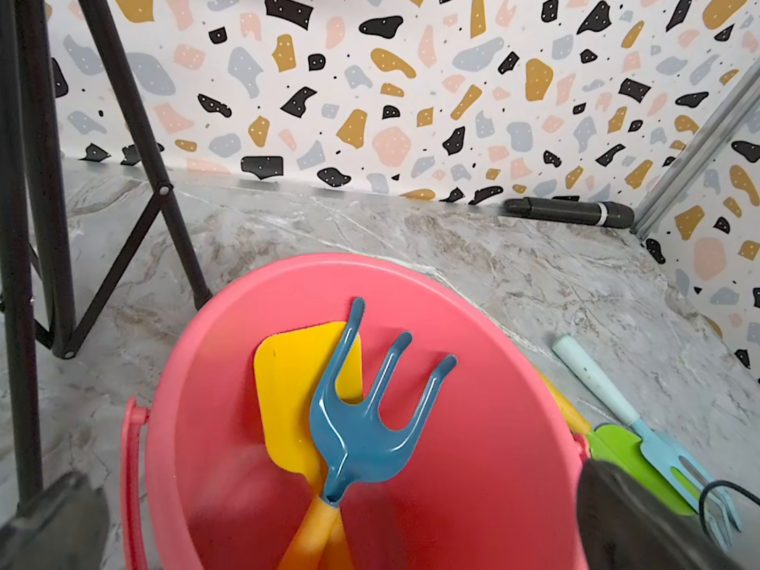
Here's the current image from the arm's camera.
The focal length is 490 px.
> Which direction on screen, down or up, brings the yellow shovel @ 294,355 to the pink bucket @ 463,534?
down
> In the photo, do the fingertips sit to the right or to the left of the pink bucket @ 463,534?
left
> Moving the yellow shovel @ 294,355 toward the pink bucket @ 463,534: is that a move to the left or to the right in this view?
right
